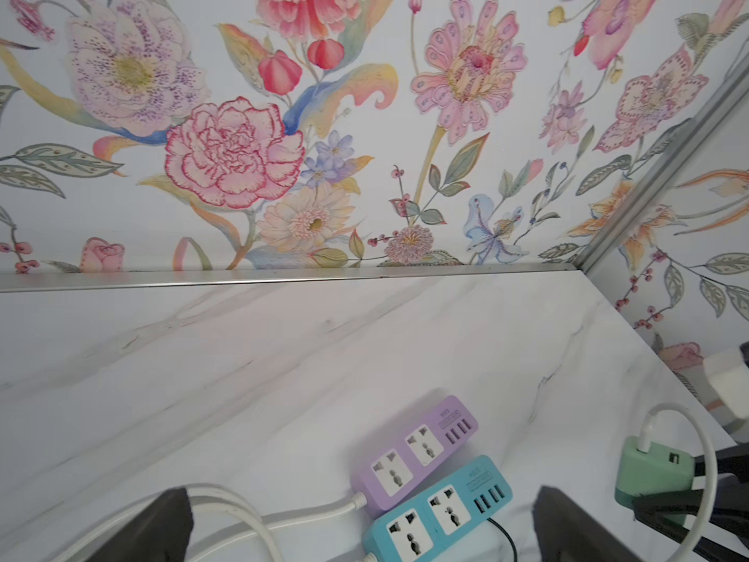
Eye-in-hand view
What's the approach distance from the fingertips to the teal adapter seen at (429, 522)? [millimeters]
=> 149 millimeters
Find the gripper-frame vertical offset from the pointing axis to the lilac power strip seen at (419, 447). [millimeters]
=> Down 205 millimeters
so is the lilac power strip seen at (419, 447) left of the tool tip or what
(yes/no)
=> No
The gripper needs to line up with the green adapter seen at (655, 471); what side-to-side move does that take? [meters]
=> Right 0.200 meters
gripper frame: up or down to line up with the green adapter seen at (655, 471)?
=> Down
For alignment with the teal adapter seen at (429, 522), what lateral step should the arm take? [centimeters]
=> Right 6.2 centimeters
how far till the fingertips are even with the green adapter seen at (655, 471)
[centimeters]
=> 10.7 centimeters
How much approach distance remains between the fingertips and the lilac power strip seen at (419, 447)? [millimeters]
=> 212 millimeters
